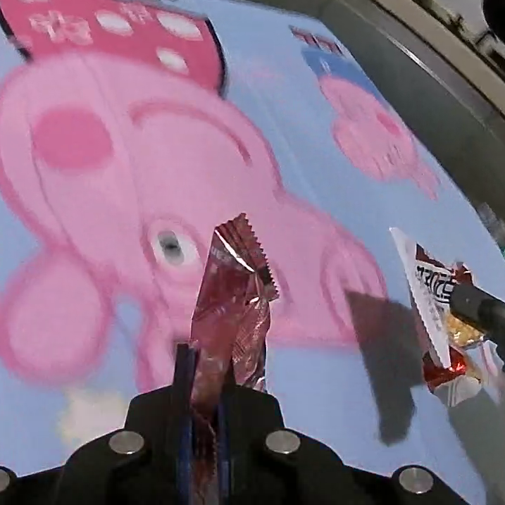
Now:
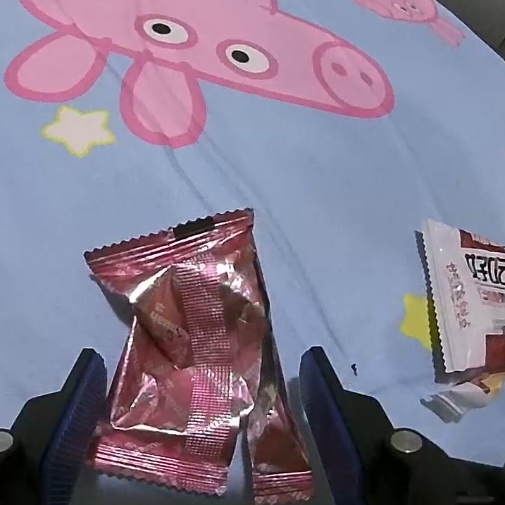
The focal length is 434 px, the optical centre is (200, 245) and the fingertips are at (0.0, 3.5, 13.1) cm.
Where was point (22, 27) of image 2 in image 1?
out of view
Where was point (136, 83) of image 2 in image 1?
[152, 350]
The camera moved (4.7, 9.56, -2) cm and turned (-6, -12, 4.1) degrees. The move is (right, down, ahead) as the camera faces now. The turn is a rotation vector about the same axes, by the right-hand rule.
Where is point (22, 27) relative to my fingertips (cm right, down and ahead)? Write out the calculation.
In image 1: out of view, so can't triangulate
Depth by eye ≈ 18.9 cm
Right of the camera ≈ -9.1 cm
Down from the camera ≈ -11.3 cm
From the fingertips = (right, down, depth) − fingertips = (-9.1, -11.3, 18.9) − (0.0, 3.5, 13.1) = (-9.1, -14.8, 5.8) cm
Between the fingers? no
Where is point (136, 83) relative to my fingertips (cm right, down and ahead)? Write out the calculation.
In image 1: (152, 350)
Lens distortion: small
Without the rotation = (152, 350) rotated by (6, 12, -4.1) degrees = (249, 303)
Disparity in y = 303 − 83 = 220 px
Pixels from centre = 303 − 245 = 58 px
Depth = (focal length × move down − pixels from centre × move ahead) ÷ disparity = (434 × 9.56 − 58 × (-2)) ÷ 220 = (4149.04 − (-116)) ÷ 220 = 4265.04 ÷ 220 = 19.4 cm
Right of the camera ≈ -3.0 cm
Down from the camera ≈ -7.7 cm
From the fingertips = (right, down, depth) − fingertips = (-3.0, -7.7, 19.4) − (0.0, 3.5, 13.1) = (-3.0, -11.2, 6.3) cm
Between the fingers? no
